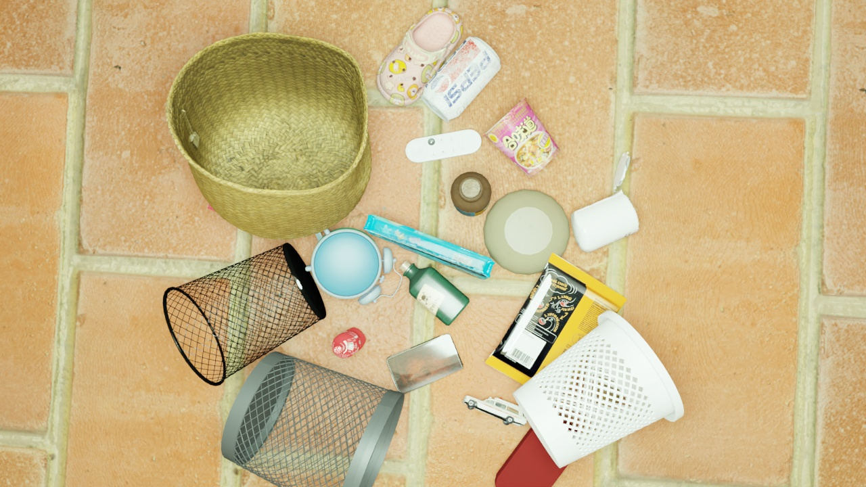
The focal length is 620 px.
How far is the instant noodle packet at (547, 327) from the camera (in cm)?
106.9
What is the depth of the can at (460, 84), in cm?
107.6
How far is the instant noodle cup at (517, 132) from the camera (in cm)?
106.4
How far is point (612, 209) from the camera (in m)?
1.013
